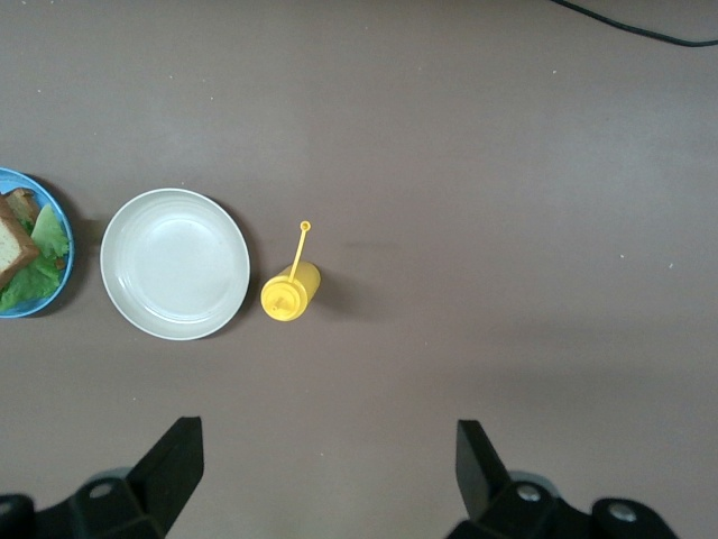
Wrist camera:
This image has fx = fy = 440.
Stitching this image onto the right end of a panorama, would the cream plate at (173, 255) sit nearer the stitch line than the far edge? Yes.
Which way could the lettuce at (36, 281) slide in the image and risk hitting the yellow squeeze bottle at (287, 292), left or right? Right.
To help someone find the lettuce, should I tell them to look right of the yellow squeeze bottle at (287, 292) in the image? No.
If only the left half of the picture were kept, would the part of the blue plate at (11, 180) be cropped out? No.
